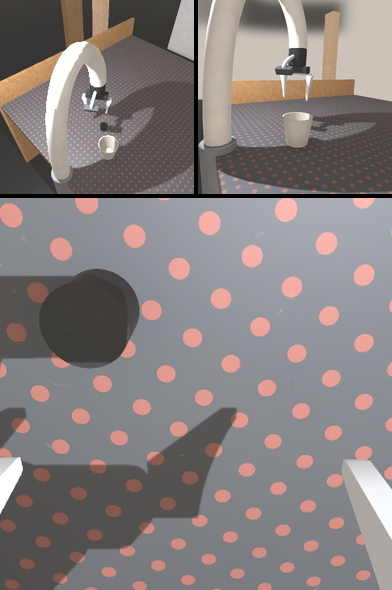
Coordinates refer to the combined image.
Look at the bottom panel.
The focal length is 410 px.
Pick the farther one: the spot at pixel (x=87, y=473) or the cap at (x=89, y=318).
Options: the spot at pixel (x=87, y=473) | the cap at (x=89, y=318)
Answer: the spot at pixel (x=87, y=473)
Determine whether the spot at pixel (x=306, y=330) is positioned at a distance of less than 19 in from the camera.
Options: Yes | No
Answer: Yes
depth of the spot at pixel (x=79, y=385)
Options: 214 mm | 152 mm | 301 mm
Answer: 214 mm
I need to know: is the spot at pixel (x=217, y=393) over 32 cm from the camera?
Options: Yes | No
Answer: No
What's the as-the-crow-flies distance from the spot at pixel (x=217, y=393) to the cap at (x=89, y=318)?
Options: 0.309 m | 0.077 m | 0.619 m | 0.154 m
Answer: 0.077 m
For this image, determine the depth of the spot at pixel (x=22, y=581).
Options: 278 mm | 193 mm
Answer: 278 mm
